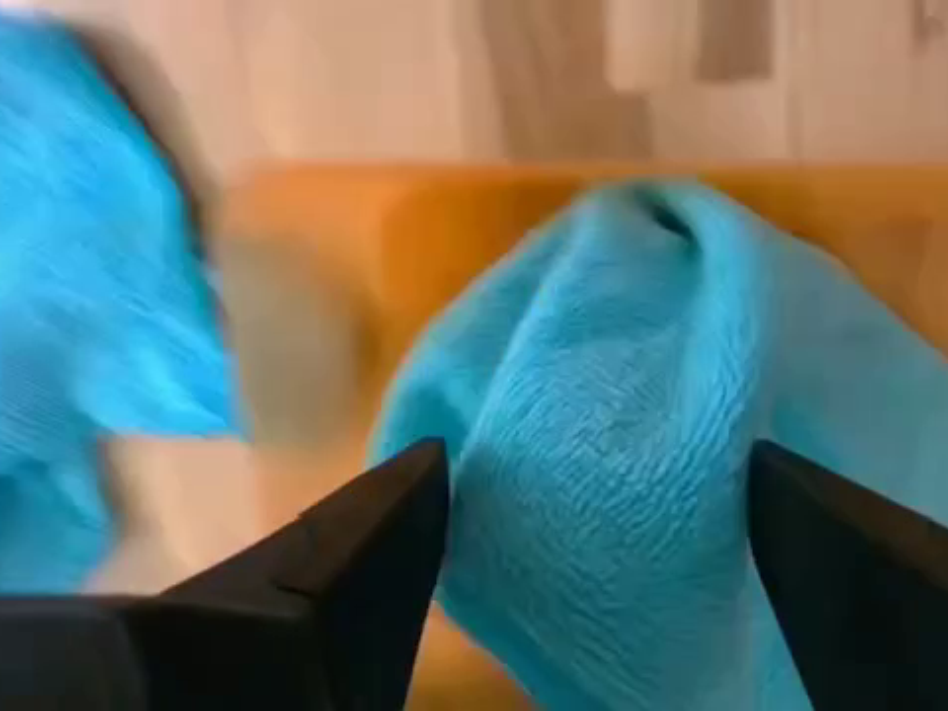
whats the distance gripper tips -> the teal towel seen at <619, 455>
0.6 centimetres
